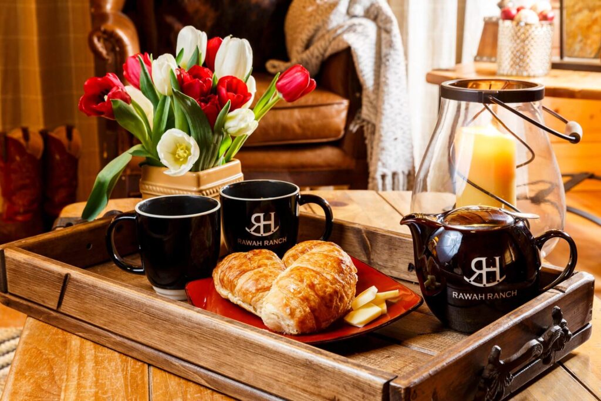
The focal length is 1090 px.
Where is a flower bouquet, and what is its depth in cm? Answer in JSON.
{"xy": [185, 107], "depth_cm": 136.4}
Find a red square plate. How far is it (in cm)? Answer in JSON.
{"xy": [331, 332], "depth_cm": 116.1}
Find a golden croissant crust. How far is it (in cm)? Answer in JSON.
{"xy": [291, 286], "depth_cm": 114.9}
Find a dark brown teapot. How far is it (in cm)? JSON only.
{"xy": [479, 262], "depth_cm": 115.5}
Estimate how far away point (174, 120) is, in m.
1.43
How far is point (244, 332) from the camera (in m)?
1.10
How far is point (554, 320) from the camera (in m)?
1.17
